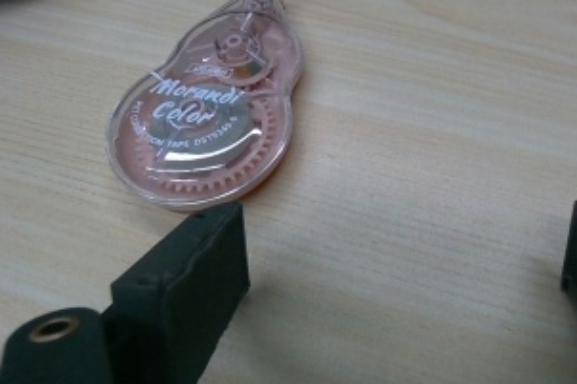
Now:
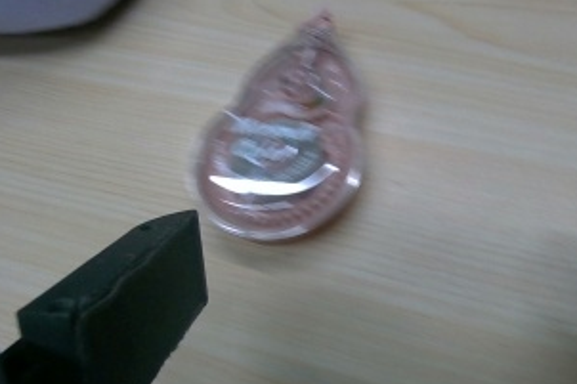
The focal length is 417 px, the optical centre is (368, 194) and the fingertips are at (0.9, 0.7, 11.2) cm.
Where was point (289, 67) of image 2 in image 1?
[226, 32]
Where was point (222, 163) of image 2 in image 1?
[142, 126]
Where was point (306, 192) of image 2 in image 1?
[229, 160]
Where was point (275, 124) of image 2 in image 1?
[204, 88]
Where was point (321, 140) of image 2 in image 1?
[252, 107]
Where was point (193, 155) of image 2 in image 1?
[115, 118]
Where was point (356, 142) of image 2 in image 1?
[288, 111]
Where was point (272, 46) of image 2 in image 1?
[213, 11]
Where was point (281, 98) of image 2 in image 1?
[215, 63]
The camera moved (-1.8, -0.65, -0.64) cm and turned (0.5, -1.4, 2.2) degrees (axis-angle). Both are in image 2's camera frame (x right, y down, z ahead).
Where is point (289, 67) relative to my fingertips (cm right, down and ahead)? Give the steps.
Match in image 1: (226, 32)
Lens distortion: small
Corrected for the turn = (226, 32) rotated by (-0.5, 1.4, -2.2) degrees = (232, 43)
Shift in x = 232 - 289 = -57 px
Pixels from centre = 232 - 368 = -136 px
Depth = (focal length * move right - pixels from centre * move ahead) / shift = (417 * (-1.8) - (-136) * (-0.64)) / (-57) = (-750.6 - 87.04) / (-57) = -837.64 / (-57) = 14.7 cm
Right of the camera = (x - centre x) * depth / focal length = (289 - 368) * 14.7 / 417 = -2.8 cm
Down from the camera = (y - centre y) * depth / focal length = (67 - 194) * 14.7 / 417 = -4.5 cm
Offset = (right, down, depth) - fingertips = (-2.8, -4.5, 14.7) - (0.9, 0.7, 11.2) = (-3.7, -5.2, 3.5) cm
Is that point where the fingertips would close? no
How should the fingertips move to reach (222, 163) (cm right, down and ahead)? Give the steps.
Match in image 1: (142, 126)
Lens distortion: small
Corrected for the turn = (142, 126) rotated by (-0.5, 1.4, -2.2) degrees = (153, 139)
Shift in x = 153 - 222 = -69 px
Pixels from centre = 153 - 368 = -215 px
Depth = (focal length * move right - pixels from centre * move ahead) / shift = (417 * (-1.8) - (-215) * (-0.64)) / (-69) = (-750.6 - 137.6) / (-69) = -888.2 / (-69) = 12.9 cm
Right of the camera = (x - centre x) * depth / focal length = (222 - 368) * 12.9 / 417 = -4.5 cm
Down from the camera = (y - centre y) * depth / focal length = (163 - 194) * 12.9 / 417 = -1.0 cm
Offset = (right, down, depth) - fingertips = (-4.5, -1.0, 12.9) - (0.9, 0.7, 11.2) = (-5.4, -1.7, 1.7) cm
Is that point where the fingertips would close? no
